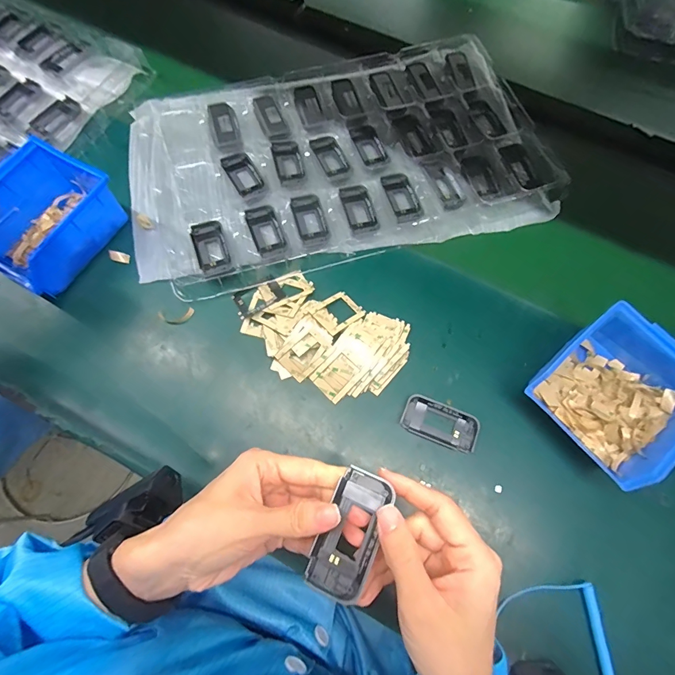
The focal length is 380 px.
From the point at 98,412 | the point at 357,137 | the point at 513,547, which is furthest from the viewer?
the point at 357,137

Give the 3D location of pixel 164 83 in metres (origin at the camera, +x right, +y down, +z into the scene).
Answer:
(-0.257, -0.378, 0.570)

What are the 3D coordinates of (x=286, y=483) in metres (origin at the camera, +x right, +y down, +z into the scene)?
(-0.035, 0.101, 0.266)

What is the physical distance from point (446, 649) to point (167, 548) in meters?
0.173

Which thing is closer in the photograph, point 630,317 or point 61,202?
point 630,317

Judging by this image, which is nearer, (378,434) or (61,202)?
(378,434)

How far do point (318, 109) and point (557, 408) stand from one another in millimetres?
488

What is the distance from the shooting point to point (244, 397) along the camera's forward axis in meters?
0.403

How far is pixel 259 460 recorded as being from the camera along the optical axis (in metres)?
0.264

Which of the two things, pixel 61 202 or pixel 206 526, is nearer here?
pixel 206 526

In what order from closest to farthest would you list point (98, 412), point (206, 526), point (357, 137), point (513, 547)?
1. point (206, 526)
2. point (513, 547)
3. point (98, 412)
4. point (357, 137)

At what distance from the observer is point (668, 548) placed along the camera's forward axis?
36.6 cm

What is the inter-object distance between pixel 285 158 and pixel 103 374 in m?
0.344

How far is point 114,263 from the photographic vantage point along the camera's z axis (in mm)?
451

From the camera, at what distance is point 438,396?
407 mm

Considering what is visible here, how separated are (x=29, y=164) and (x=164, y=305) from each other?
8.27 inches

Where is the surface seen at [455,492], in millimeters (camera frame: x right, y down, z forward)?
(116, 152, 375)

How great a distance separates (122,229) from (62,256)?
0.082 m

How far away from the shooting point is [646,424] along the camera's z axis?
0.371 m

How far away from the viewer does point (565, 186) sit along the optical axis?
1.618 ft

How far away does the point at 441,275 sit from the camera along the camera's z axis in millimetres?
444

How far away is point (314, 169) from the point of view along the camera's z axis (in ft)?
1.639

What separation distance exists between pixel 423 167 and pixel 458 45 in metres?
0.239
